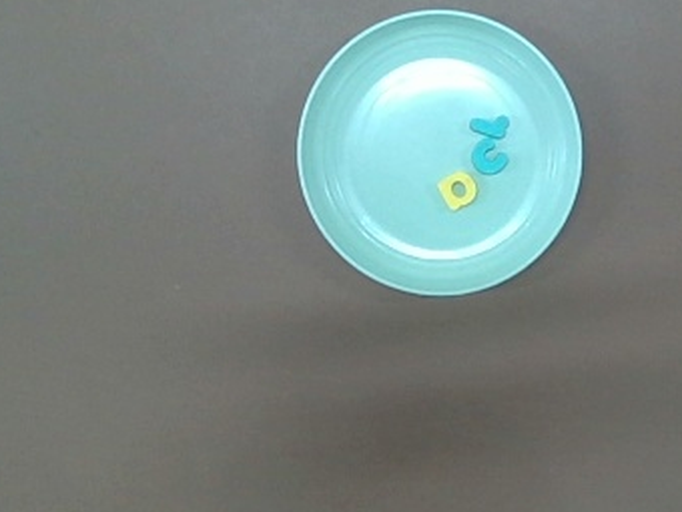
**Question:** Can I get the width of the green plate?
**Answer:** About 0.198 m

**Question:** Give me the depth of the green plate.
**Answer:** About 0.561 m

